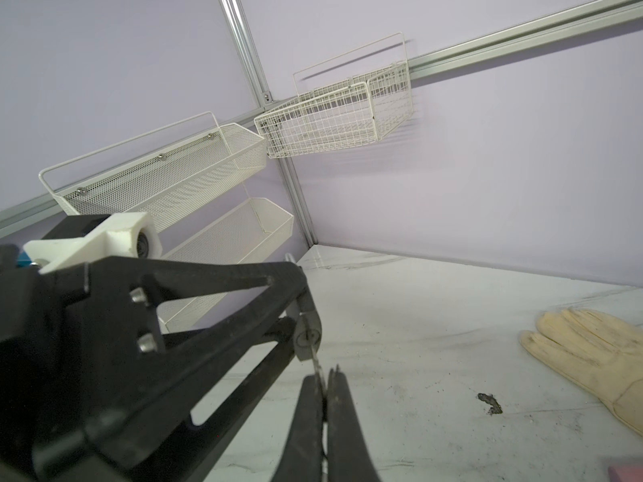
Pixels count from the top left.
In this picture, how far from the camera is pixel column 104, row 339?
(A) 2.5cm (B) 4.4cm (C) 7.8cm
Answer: C
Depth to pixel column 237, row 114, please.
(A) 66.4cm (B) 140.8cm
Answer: A
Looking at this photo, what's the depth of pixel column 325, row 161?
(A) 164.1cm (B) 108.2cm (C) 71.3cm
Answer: C
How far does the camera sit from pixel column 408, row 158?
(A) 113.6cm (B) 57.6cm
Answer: B
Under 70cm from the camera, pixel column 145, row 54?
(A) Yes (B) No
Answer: A
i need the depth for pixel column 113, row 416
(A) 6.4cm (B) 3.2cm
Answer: A
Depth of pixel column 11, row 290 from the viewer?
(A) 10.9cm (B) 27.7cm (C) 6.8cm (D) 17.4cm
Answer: C
